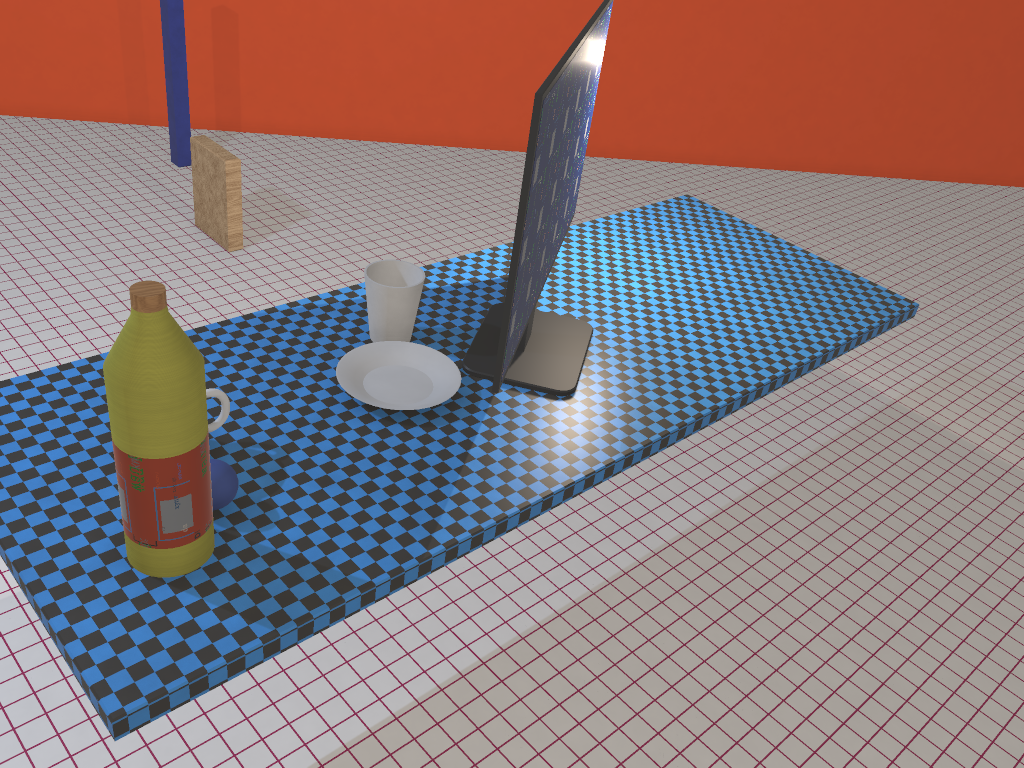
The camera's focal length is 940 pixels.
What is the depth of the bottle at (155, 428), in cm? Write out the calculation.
Physical size ≈ 8.6 cm
Endpoints: (111, 434), (207, 422)
Apparent size = √((207 - 111)² + (434 - 422)²) = 97 px
Depth = focal length × physical size / apparent size = 940 × 8.6 / 97 = 83.3 cm
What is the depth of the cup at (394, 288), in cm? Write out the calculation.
Physical size ≈ 12.0 cm
Endpoints: (394, 260), (394, 340)
Apparent size = 340 - 260 = 80 px
Depth = focal length × physical size / apparent size = 940 × 12.0 / 80 = 141.0 cm
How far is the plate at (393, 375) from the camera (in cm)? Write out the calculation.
Physical size ≈ 17.0 cm
Endpoints: (336, 375), (460, 375)
Apparent size = 460 - 336 = 124 px
Depth = focal length × physical size / apparent size = 940 × 17.0 / 124 = 128.9 cm
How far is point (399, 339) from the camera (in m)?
1.376
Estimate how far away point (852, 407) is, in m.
2.571
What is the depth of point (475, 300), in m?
1.535
